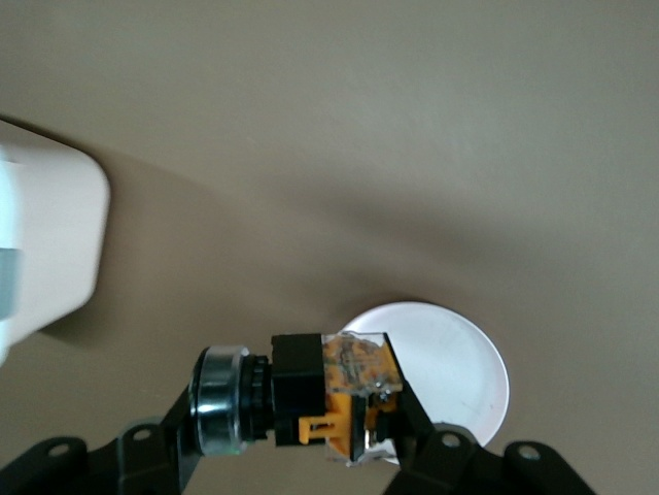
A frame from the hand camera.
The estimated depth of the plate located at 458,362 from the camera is 40.8 centimetres.
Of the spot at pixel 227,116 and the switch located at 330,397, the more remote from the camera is the spot at pixel 227,116.
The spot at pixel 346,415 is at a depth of 12.2 centimetres.
